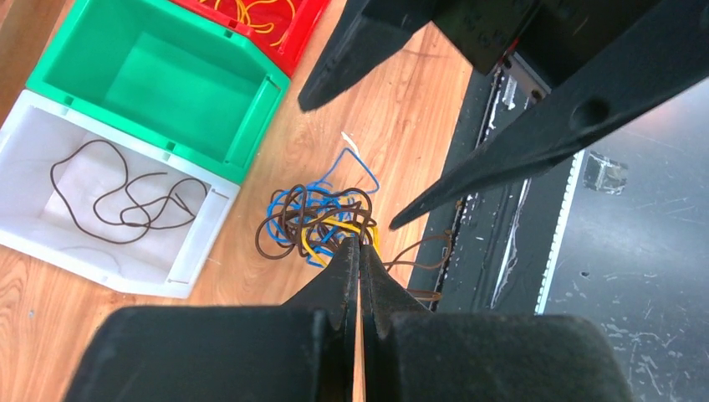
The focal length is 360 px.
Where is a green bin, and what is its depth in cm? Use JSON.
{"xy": [144, 66], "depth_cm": 38.0}
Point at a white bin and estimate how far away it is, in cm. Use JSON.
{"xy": [154, 265], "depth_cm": 36.8}
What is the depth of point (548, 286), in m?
0.43
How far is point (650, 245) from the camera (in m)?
0.45
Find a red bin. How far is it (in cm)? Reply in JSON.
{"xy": [277, 23], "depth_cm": 39.8}
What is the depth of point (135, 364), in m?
0.03
